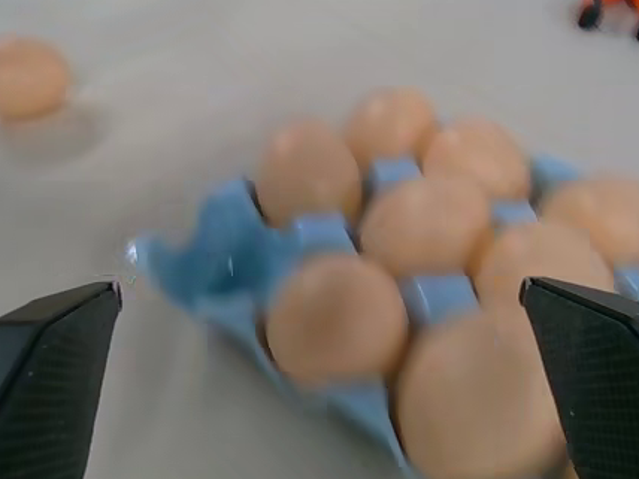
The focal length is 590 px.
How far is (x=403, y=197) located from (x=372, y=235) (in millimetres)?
17

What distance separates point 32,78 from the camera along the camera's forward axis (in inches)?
11.34

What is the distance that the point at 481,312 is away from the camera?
15.8 centimetres

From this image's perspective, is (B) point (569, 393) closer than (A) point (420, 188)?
Yes

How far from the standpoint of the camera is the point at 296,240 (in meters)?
0.20

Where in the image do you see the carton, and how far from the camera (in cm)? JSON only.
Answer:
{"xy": [217, 257], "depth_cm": 21.4}

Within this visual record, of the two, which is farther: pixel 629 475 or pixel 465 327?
pixel 465 327

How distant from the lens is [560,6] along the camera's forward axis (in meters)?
0.46

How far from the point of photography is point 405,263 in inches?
7.66

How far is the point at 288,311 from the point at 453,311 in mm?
49

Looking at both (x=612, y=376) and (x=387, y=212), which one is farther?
(x=387, y=212)

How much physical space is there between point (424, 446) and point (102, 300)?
0.323ft

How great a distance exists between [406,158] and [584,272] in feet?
0.28

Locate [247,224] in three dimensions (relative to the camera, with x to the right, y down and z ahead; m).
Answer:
(-0.027, -0.005, 0.216)

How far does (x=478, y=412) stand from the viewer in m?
0.15

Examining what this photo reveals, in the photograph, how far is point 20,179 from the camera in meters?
0.27

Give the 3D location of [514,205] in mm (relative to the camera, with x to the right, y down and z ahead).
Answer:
(72, -13, 220)

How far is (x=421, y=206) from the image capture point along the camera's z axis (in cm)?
19.4

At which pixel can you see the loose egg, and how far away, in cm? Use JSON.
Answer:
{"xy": [17, 76], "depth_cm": 28.4}
